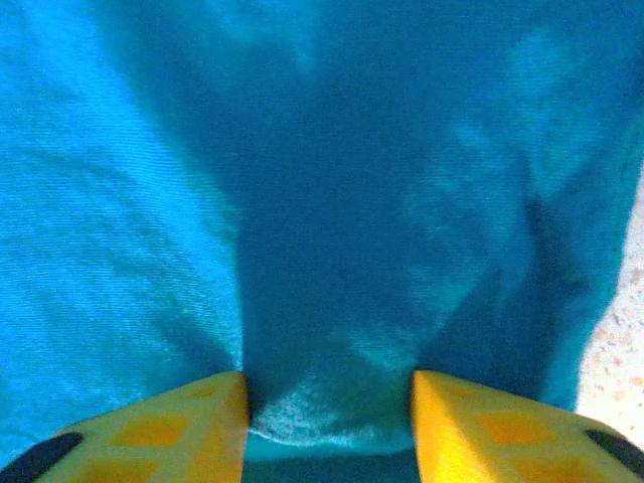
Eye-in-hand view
What vertical offset, in the gripper frame, lies between the cloth seen at column 332, row 201 and the gripper's approach axis, in cm?
Up by 4.4 cm.
What forward distance along the approach axis separates the fingertips from the cloth seen at column 332, row 201, in cm?
Around 0.9 cm.
